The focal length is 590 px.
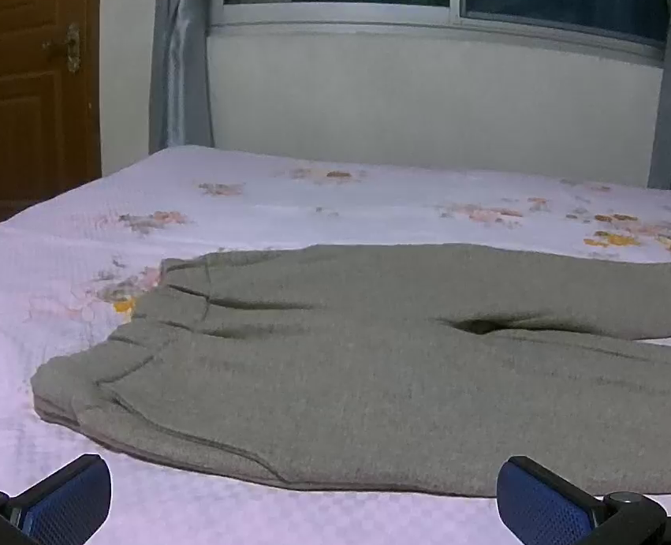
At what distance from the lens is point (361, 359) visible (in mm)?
390

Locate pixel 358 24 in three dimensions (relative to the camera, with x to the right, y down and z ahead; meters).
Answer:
(0.083, -0.839, 1.866)

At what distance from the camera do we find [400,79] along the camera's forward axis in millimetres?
1870

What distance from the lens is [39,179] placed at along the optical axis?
2.058 metres

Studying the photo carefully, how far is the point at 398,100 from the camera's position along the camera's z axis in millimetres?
1884

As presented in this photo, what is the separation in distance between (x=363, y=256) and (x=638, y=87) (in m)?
1.690

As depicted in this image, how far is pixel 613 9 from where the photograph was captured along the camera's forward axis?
1767mm

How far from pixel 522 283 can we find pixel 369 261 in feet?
0.506

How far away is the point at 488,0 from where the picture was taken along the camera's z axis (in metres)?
1.821

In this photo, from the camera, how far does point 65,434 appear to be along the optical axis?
310 mm

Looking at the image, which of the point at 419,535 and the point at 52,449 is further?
the point at 52,449

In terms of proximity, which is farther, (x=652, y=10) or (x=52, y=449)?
(x=652, y=10)

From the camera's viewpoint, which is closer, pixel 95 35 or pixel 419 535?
pixel 419 535

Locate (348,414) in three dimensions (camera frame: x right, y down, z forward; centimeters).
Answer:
(0.8, 7.9, 32.5)

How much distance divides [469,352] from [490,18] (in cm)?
174.4

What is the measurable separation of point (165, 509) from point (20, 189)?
7.269 feet

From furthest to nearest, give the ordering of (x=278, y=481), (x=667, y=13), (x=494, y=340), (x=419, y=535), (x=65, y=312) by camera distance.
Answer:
(x=667, y=13) > (x=65, y=312) > (x=494, y=340) > (x=278, y=481) > (x=419, y=535)

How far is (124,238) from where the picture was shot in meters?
0.725

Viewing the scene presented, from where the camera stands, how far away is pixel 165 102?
1.784 meters

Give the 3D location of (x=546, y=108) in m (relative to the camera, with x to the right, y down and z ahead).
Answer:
(0.706, -0.558, 1.843)

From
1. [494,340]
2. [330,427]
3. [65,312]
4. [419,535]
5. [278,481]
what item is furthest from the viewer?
[65,312]

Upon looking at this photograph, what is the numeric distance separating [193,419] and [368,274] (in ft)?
0.931

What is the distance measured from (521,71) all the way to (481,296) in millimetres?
1576
